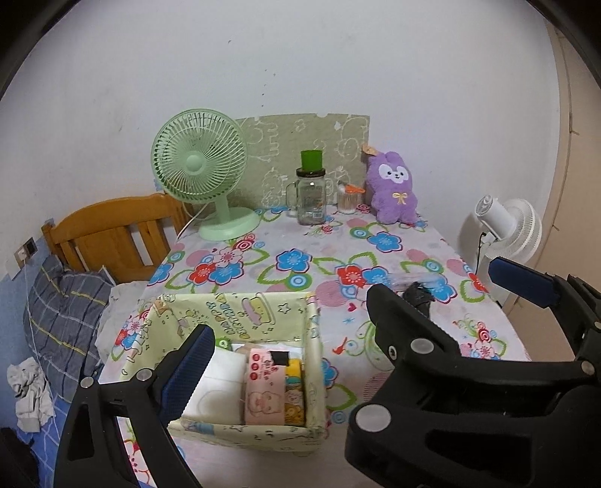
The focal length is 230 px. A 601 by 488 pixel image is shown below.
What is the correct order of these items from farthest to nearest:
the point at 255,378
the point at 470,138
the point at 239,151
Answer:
the point at 470,138, the point at 239,151, the point at 255,378

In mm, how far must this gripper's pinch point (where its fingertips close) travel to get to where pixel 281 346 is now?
173

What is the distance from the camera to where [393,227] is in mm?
580

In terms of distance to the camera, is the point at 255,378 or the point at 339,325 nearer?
the point at 255,378

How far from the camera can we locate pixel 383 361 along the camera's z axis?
27.7 centimetres

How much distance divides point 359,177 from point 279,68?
1.360ft

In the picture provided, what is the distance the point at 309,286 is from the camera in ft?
1.337

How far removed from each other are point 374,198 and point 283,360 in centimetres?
51.5

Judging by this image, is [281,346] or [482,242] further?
[482,242]

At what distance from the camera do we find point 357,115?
0.557 meters

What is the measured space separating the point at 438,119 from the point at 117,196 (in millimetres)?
1142

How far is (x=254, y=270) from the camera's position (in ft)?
1.482

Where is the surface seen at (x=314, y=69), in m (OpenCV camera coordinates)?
(0.032, -0.531, 0.471)

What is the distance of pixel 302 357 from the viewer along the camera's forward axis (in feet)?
0.869

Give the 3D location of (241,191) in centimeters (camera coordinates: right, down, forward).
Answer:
(-19.0, -22.0, 67.7)

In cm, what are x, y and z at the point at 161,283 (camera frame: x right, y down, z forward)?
(-30.3, 4.4, 42.7)

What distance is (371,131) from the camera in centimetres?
58.5

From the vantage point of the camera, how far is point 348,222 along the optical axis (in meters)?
0.608

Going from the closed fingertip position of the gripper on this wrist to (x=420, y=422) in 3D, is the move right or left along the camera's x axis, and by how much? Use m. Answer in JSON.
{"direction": "right", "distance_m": 0.029}

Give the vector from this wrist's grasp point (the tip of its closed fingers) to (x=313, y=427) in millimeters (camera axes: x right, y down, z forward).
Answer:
(8, 85, 6)

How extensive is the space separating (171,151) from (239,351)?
0.402 metres

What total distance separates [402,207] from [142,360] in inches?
24.93

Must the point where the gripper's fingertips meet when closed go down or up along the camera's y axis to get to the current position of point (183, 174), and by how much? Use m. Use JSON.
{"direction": "up", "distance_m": 0.216}

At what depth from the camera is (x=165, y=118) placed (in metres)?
0.505

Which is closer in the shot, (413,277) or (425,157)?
(413,277)

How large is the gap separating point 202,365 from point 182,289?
368 millimetres

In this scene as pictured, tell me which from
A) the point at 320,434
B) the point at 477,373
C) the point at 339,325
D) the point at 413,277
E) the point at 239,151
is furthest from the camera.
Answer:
the point at 239,151
